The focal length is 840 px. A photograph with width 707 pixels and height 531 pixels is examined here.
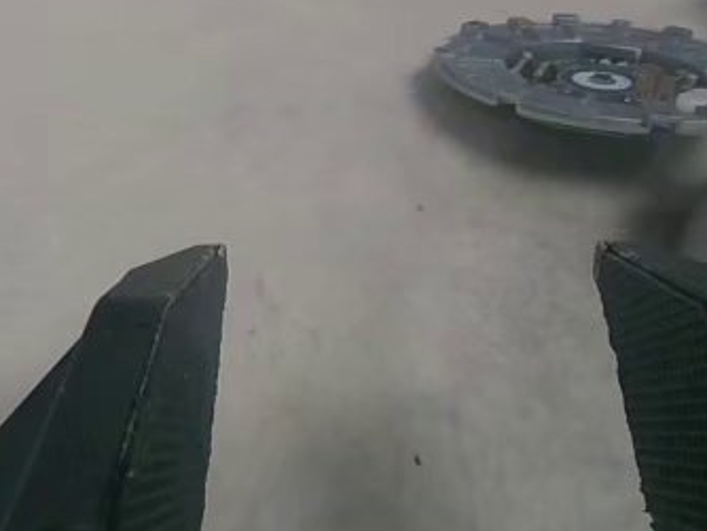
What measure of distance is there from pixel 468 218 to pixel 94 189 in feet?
0.278

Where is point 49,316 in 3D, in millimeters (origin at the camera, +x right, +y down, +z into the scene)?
(-57, 10, 155)

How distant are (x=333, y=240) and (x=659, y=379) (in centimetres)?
10.1

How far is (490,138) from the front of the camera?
0.219 meters

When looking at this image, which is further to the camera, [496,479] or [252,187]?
[252,187]

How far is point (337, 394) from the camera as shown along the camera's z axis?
0.153 m

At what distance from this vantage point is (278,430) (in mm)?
145

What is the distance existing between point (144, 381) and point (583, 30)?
206mm

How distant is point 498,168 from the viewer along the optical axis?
21.1 cm

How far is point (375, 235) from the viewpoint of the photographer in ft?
0.605

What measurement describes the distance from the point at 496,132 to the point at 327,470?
115 mm

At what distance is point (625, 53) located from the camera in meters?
0.232

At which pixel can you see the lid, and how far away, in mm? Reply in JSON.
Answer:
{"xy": [606, 77], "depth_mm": 224}

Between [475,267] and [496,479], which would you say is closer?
[496,479]

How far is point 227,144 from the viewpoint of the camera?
199 millimetres

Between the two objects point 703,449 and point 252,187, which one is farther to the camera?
point 252,187

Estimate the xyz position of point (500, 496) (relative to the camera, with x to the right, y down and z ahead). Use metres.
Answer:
(0.024, 0.038, 0.144)

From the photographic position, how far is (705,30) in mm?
291
